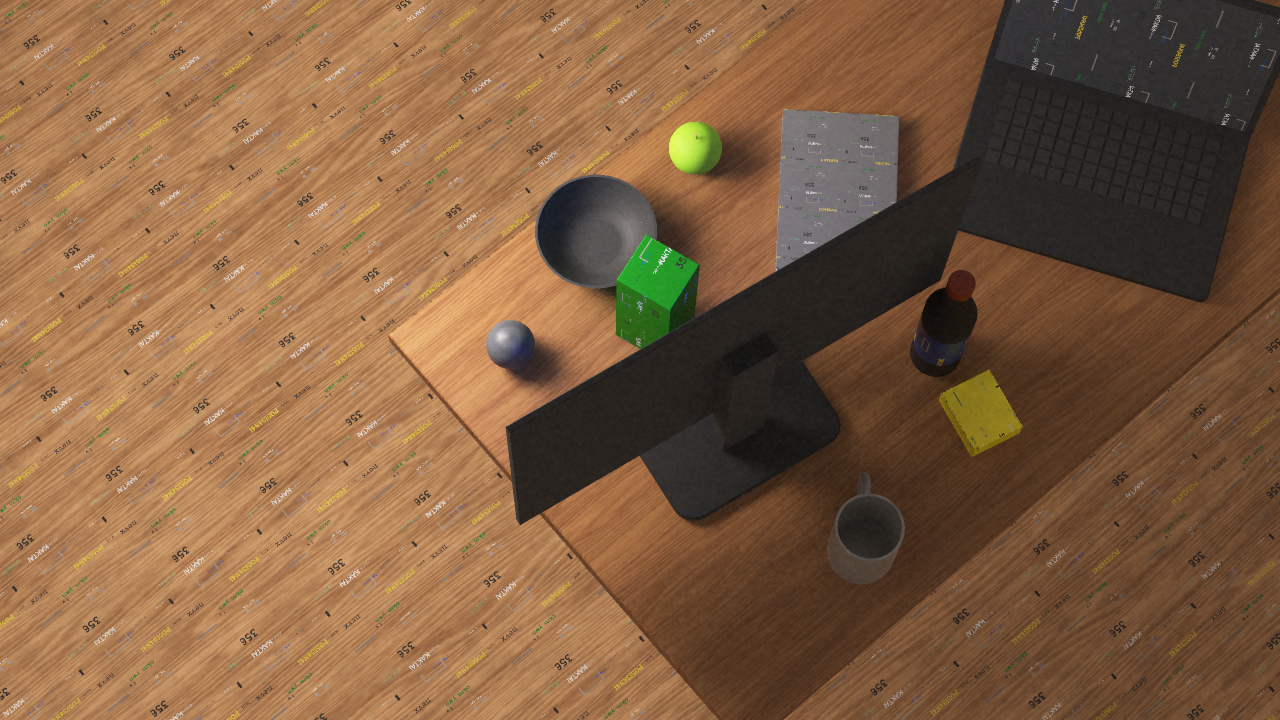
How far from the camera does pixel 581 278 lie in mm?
3013

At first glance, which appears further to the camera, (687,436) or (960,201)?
(687,436)

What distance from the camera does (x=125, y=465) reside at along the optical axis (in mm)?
3801

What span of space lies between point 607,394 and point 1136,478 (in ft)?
4.764

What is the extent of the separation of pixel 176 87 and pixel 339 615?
881 millimetres

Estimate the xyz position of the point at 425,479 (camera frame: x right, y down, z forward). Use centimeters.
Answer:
(-31.6, 17.6, 380.1)

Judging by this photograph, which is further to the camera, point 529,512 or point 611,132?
point 611,132

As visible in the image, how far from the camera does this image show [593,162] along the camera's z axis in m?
3.968

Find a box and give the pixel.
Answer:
[980,413]

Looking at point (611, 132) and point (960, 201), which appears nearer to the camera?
point (960, 201)

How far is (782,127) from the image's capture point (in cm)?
308.0

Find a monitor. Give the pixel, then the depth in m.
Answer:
[729, 367], 2.701 m

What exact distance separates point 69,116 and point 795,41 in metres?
1.363

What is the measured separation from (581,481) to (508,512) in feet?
3.186

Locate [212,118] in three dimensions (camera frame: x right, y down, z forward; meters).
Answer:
(-0.659, -0.372, 3.983)

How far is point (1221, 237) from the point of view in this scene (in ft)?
9.991

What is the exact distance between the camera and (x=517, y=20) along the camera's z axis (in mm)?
4044

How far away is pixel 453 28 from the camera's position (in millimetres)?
4038

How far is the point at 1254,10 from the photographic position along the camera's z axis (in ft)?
9.651
